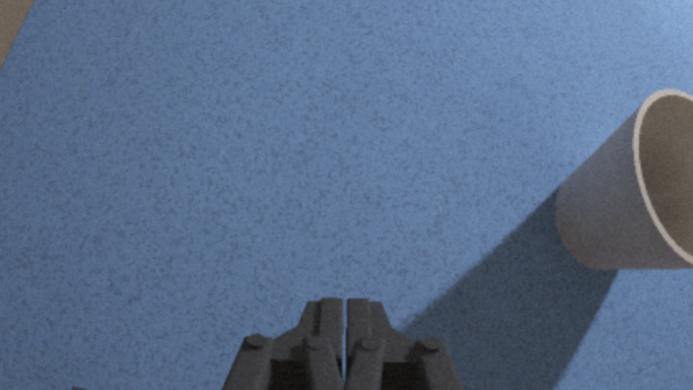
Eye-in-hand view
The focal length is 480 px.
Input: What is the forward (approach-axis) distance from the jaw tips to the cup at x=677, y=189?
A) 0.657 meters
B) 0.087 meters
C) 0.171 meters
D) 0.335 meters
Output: B)
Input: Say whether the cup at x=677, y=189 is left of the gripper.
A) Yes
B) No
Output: B)
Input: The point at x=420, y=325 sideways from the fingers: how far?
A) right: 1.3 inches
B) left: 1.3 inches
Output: A)
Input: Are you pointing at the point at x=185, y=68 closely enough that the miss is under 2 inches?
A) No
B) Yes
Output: A)
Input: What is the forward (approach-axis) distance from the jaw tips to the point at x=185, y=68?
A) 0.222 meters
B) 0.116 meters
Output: B)
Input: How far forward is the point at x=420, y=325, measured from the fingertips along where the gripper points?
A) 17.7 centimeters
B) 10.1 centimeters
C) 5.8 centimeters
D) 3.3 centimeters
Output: C)
